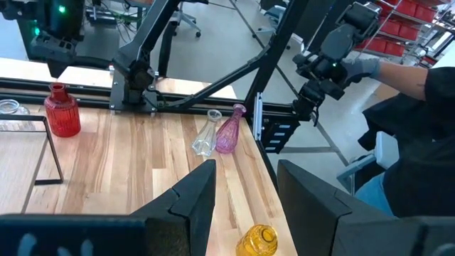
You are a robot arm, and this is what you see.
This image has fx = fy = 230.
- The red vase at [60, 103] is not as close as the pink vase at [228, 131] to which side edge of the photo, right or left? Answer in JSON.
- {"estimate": "right"}
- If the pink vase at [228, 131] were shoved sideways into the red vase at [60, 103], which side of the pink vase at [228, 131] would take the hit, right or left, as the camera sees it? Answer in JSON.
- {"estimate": "left"}
